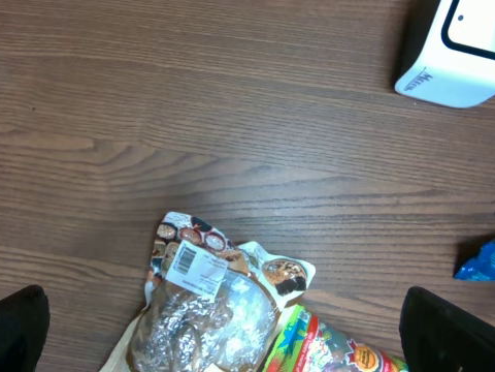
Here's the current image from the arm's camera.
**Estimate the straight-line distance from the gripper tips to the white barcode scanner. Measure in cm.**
Roughly 34.1 cm.

